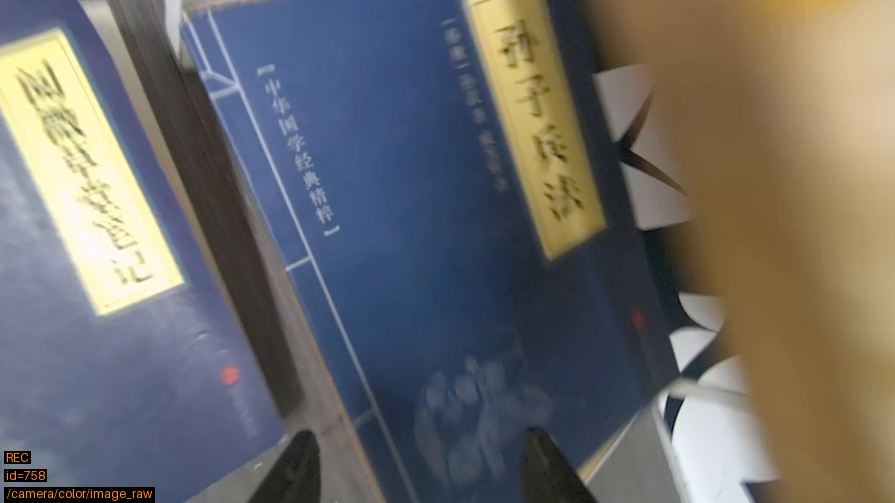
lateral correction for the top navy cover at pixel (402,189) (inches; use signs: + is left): 0.2
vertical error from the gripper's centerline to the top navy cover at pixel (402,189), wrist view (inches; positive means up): 1.2
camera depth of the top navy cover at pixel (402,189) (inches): 5.4
